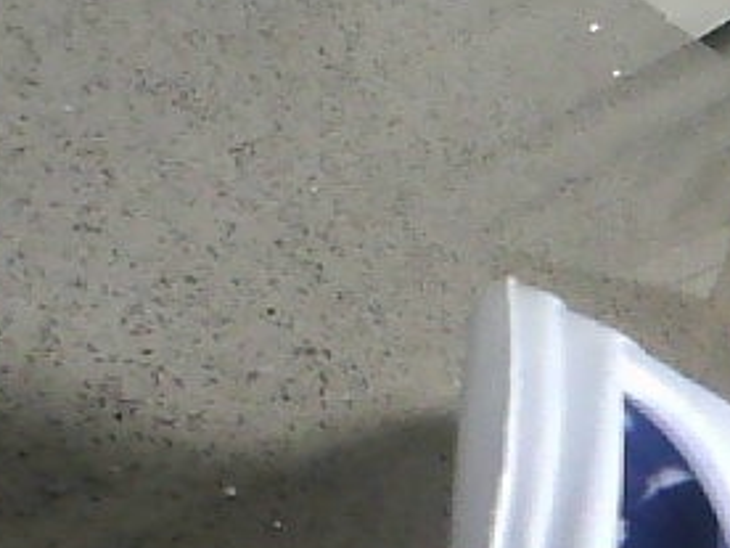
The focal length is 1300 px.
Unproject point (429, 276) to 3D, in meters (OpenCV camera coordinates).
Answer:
(0.023, 0.001, 0.458)

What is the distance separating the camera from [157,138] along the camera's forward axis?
367 mm

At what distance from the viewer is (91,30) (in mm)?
364

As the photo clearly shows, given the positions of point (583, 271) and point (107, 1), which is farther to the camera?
point (583, 271)

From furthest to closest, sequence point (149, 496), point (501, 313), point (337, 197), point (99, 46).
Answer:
point (337, 197) > point (99, 46) > point (149, 496) > point (501, 313)

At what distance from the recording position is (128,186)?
0.350 metres

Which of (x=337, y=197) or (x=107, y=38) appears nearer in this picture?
(x=107, y=38)

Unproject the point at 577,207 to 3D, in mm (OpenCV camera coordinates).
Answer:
(97, -30, 591)

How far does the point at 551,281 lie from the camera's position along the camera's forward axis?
538mm

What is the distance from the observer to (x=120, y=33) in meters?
0.372

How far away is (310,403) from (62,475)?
0.095 meters

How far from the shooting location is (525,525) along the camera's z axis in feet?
0.382

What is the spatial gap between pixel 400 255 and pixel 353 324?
4.8cm

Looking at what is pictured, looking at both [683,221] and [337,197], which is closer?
[337,197]

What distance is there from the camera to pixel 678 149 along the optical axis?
738 millimetres

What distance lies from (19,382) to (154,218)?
7.1 centimetres

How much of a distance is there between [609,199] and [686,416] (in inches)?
19.34

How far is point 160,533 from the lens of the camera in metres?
0.310

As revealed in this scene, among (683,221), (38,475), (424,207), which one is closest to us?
(38,475)

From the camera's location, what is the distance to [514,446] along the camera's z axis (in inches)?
4.84

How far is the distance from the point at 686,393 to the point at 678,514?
0.58 inches

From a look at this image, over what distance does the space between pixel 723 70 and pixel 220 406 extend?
0.635m

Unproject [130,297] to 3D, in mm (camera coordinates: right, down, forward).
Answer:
(-58, 6, 334)
